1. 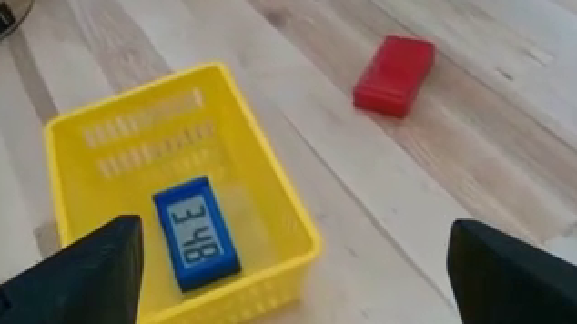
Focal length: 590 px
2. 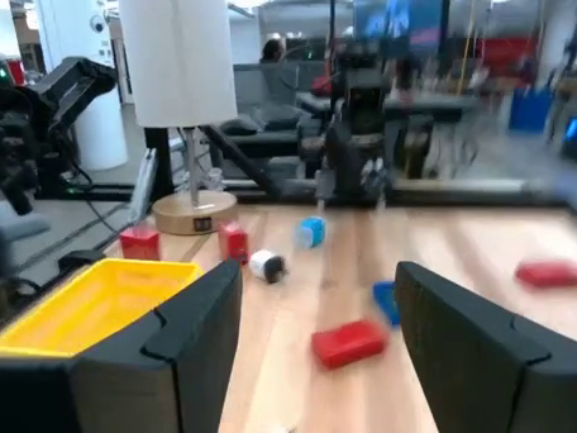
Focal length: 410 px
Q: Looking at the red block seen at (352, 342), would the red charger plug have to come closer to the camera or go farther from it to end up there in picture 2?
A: Closer
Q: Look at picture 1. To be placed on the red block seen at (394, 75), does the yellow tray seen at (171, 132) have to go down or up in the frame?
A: Up
